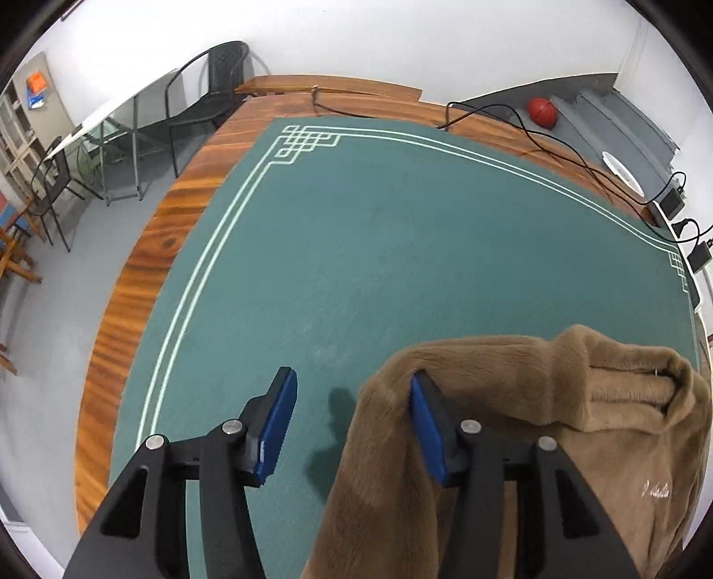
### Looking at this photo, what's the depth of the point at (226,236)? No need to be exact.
8 in

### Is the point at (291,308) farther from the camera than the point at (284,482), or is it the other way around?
the point at (291,308)

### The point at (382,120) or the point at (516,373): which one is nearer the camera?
the point at (516,373)

